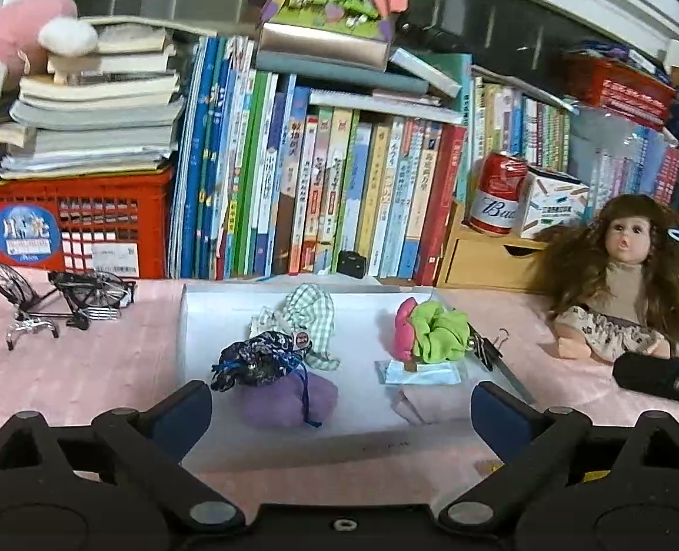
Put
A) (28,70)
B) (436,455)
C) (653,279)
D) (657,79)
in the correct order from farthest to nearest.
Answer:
(657,79)
(653,279)
(28,70)
(436,455)

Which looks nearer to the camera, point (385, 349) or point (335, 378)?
point (335, 378)

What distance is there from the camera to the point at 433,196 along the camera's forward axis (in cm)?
58.7

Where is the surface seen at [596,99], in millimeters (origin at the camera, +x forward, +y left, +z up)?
(605, -431, 297)

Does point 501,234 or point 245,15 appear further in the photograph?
point 245,15

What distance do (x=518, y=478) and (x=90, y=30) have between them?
0.52 m

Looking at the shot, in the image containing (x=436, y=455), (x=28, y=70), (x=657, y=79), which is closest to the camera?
(x=436, y=455)

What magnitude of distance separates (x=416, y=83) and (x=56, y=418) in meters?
0.53

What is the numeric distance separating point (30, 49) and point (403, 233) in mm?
544

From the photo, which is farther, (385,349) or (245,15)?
(245,15)

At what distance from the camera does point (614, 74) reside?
576 millimetres

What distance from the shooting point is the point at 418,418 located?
35.2 centimetres

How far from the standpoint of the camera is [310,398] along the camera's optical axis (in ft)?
1.06

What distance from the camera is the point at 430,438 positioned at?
1.043ft

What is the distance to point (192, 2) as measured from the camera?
62.7cm

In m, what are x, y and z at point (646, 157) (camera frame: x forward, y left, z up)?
(0.633, -0.554, 0.214)

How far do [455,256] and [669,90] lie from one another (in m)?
0.54

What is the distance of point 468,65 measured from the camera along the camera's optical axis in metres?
0.53

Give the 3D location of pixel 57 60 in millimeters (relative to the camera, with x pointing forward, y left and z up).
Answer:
(386, 325, 248)

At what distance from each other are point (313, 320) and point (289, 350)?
0.164ft

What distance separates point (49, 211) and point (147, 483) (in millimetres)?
492

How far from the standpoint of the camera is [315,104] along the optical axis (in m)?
0.51

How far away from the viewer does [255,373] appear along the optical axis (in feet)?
0.98
